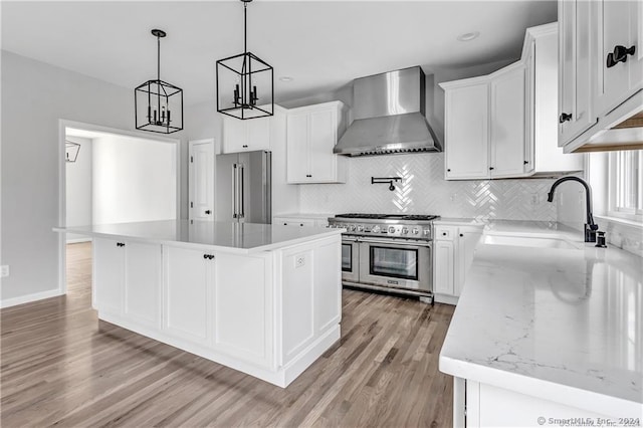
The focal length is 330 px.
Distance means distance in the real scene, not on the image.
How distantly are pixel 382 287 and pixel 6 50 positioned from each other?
489cm

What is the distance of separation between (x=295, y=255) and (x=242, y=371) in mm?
854

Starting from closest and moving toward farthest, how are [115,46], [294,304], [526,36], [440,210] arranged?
1. [294,304]
2. [526,36]
3. [115,46]
4. [440,210]

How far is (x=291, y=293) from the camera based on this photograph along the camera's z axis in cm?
213

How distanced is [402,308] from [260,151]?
279 centimetres

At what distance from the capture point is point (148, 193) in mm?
7023

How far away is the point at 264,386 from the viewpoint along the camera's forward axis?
2.04 meters

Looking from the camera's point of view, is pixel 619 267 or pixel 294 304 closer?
pixel 619 267

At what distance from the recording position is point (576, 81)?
1.19m

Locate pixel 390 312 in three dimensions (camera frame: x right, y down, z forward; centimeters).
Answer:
(71, 102, 336)

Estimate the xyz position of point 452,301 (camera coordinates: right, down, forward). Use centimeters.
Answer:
(145, 97, 362)

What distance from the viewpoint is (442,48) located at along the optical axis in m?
3.39

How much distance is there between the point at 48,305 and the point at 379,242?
3737 millimetres

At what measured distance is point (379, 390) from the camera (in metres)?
1.99

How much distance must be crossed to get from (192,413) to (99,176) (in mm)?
8288

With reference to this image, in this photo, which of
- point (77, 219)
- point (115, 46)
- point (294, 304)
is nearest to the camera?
point (294, 304)

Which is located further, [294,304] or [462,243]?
[462,243]

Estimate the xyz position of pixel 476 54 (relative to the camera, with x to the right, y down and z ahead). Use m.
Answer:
(1.67, -1.71, 3.51)

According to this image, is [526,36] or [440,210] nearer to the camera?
[526,36]

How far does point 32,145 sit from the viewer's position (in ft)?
12.2

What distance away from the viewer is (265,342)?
2.02 meters

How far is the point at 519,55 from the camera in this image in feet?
11.6

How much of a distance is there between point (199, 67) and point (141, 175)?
4.14 meters
